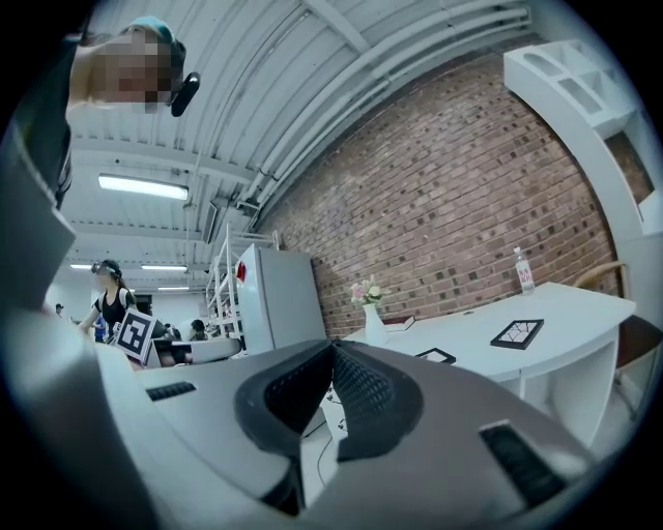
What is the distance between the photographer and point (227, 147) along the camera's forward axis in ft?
4.855

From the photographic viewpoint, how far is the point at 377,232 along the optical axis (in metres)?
1.105

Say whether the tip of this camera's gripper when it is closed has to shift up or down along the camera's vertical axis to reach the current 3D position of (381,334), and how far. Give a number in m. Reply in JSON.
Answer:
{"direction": "down", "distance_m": 0.303}

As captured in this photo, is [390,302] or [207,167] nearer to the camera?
[390,302]

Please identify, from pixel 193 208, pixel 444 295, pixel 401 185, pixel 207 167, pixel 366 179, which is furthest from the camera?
pixel 193 208

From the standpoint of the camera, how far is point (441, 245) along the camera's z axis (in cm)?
80.9

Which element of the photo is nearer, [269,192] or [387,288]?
[387,288]

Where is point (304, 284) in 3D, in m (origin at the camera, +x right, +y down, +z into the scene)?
(-0.229, 0.228, 1.335)

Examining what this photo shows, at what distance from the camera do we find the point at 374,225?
1.122 meters

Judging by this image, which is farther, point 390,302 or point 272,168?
point 272,168

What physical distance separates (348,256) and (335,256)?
0.145 meters

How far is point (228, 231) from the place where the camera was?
1.500 m

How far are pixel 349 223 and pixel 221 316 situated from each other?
214.0cm

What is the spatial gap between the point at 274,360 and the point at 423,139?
1384mm

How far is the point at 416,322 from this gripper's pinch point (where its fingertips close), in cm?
96.8

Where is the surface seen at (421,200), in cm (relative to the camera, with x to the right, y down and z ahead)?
(59.0, -37.6, 89.3)

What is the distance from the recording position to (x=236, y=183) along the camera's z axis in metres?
2.066

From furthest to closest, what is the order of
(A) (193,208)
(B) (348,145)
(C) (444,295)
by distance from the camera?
(A) (193,208)
(B) (348,145)
(C) (444,295)

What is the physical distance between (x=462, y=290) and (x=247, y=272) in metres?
1.482

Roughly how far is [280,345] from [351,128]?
202.1 cm

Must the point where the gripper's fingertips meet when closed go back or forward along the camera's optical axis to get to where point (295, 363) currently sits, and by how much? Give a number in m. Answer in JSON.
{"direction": "back", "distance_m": 0.038}

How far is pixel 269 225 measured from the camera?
2285 mm

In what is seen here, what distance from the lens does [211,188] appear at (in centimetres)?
196.6

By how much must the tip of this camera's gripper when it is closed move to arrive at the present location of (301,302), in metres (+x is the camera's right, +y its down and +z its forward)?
(-0.227, 0.317, 1.140)

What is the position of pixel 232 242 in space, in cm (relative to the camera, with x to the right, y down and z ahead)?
(-112.8, -17.8, 162.3)

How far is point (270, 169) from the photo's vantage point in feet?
5.590

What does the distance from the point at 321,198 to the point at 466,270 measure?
1367 millimetres
